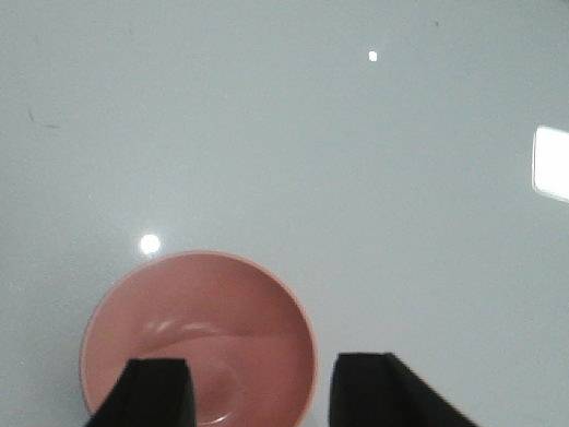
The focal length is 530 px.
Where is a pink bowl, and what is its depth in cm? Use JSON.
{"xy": [205, 308], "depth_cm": 36.8}
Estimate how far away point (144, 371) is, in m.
0.104
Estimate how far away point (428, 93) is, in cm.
54.6
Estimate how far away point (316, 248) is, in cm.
43.4
